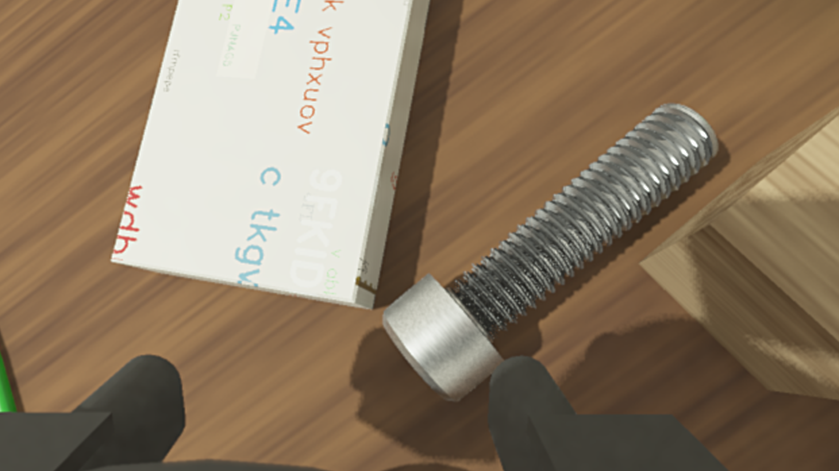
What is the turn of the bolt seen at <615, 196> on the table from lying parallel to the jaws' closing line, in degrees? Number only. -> 39
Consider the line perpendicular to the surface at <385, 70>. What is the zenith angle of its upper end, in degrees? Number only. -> 0
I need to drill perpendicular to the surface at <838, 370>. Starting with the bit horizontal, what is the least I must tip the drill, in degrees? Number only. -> 0
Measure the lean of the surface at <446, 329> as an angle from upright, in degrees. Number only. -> 88
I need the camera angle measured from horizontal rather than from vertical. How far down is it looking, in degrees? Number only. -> 75
